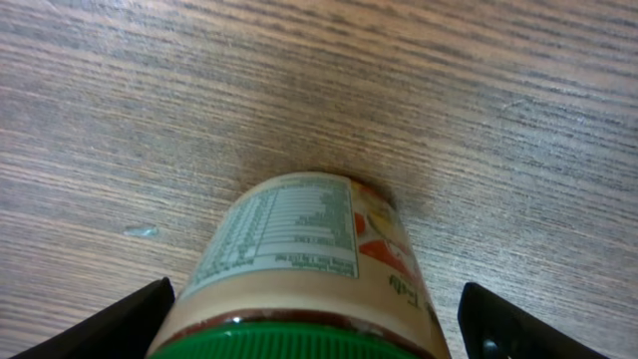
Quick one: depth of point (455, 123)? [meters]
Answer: 0.098 meters or so.
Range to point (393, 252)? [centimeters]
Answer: Depth: 7.9 centimeters.
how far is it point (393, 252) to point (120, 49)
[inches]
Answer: Best guess: 3.8 inches.
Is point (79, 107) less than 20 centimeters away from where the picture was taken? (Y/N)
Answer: Y
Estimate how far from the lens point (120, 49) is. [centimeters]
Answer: I'd say 9.4 centimeters.
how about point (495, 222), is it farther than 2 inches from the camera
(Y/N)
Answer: Y
